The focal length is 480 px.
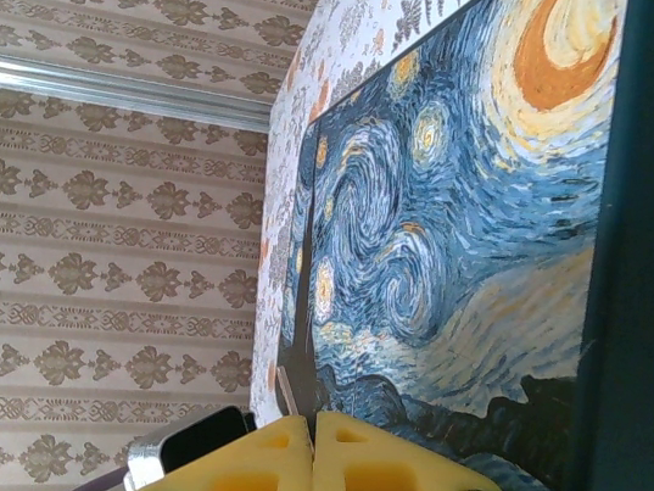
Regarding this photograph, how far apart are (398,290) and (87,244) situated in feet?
2.54

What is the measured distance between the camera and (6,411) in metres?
0.68

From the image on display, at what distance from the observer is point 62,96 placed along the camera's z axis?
0.79m

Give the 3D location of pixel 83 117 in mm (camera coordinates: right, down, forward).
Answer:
(-420, -220, 801)

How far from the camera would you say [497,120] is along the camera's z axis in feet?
0.27

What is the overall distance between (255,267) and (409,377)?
2.481 ft

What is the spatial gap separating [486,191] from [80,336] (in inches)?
31.12

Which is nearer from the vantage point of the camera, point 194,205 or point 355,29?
point 355,29

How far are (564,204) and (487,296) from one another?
2.0cm

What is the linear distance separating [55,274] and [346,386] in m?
0.75

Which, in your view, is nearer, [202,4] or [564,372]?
[564,372]

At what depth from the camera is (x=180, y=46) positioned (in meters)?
0.72

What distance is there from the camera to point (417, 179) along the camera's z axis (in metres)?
0.10

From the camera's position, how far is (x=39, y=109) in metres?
0.78

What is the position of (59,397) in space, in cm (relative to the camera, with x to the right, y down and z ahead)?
(-41.5, 23.5, 70.7)

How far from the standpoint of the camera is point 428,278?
3.80 inches

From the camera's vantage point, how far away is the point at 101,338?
743 mm

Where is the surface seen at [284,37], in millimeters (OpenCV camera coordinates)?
(-62, -300, 688)

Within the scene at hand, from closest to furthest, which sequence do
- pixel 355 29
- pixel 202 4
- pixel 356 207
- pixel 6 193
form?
pixel 356 207
pixel 355 29
pixel 202 4
pixel 6 193

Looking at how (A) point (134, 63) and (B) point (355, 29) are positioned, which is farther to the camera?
(A) point (134, 63)

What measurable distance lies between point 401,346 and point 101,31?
2.464ft

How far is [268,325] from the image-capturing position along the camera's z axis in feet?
2.08

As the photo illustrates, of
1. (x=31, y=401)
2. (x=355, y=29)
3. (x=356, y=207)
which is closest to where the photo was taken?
(x=356, y=207)
